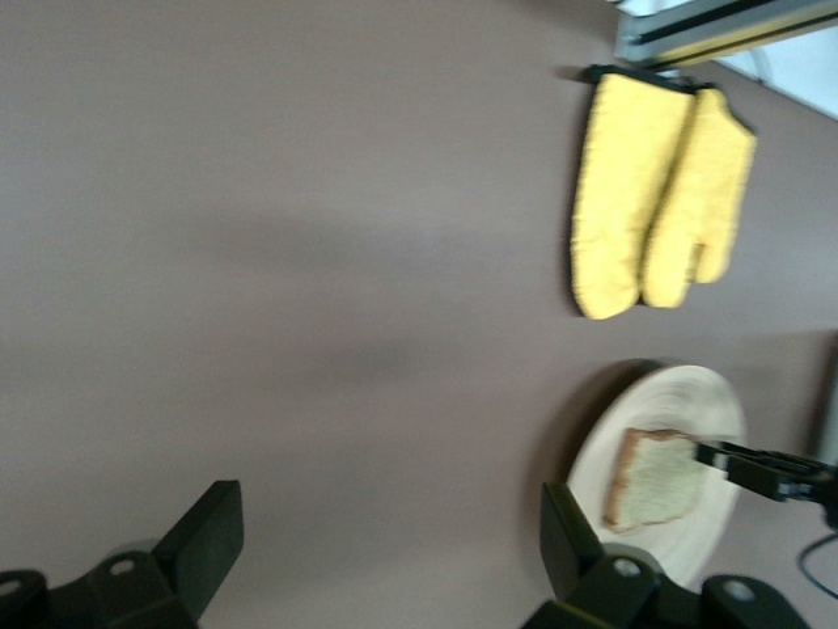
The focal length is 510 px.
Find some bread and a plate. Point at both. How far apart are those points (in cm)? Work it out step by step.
Bread: pixel (659, 478), depth ≈ 56.9 cm
Plate: pixel (688, 399), depth ≈ 59.9 cm
Offset in the image plane ≈ 9.8 cm
Depth offset = 59.9 - 56.9 = 3.0 cm
Straight-line distance = √(offset in the image plane² + depth offset²) = √(9.8² + 3.0²) = 10.2 cm
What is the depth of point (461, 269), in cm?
43.2
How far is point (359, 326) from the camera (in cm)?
39.6
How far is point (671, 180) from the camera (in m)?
0.512
